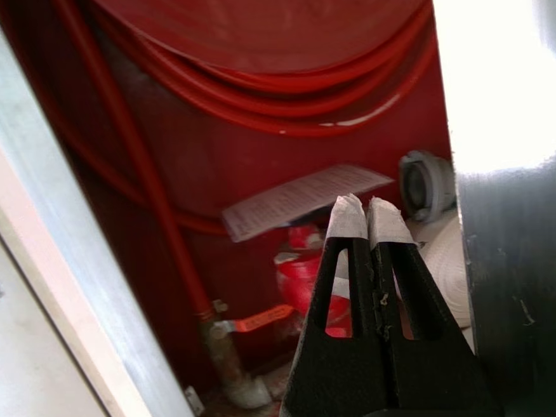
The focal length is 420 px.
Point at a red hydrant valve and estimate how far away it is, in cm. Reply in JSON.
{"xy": [303, 276], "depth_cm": 52.0}
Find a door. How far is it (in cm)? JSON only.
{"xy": [7, 353], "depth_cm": 56.5}
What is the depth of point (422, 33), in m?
0.513
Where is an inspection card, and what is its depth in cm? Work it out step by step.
Position in the image: (303, 200)
Edges: (226, 229), (370, 170)
Span in pixels = √((370 − 226)² + (229 − 170)²) = 156 px
Real span ≈ 19.8 cm
Depth = focal length × real span ÷ span in pixels = 420 × 19.8 ÷ 156 = 53.3 cm
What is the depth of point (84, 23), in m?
0.392
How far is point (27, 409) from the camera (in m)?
0.595
